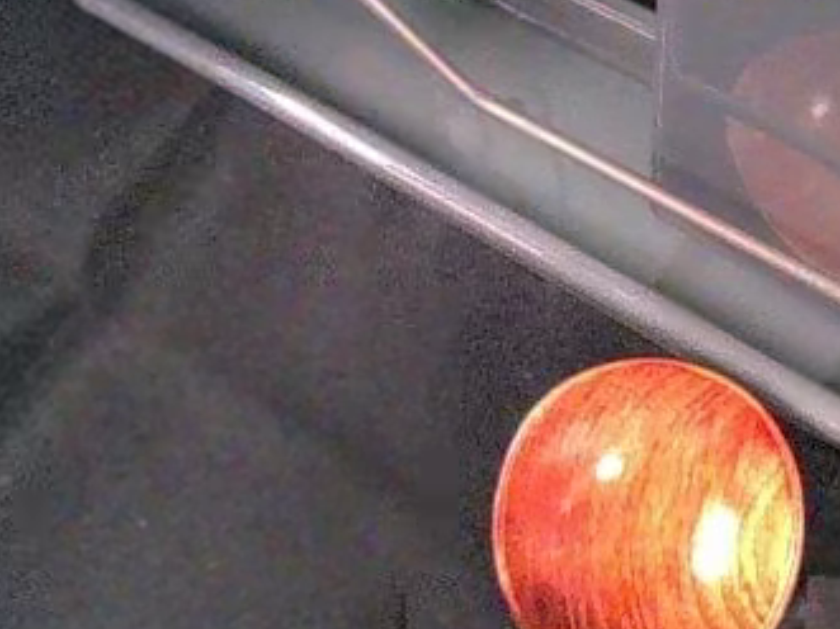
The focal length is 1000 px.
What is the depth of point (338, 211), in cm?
23.9
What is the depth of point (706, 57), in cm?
13.5
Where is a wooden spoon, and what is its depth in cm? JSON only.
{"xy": [650, 511], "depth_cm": 20.3}
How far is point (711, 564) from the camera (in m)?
0.199
